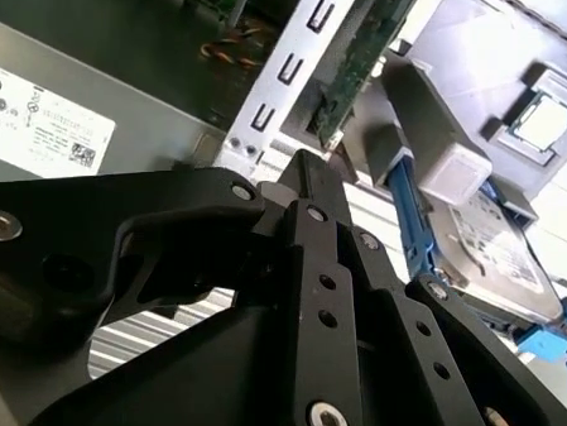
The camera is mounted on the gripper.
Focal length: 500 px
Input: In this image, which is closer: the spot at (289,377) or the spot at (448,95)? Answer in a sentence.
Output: The spot at (289,377) is closer.
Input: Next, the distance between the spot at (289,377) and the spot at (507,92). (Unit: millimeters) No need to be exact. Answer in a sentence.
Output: They're about 343 mm apart.
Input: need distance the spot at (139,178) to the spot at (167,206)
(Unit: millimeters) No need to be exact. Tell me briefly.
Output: approx 9 mm
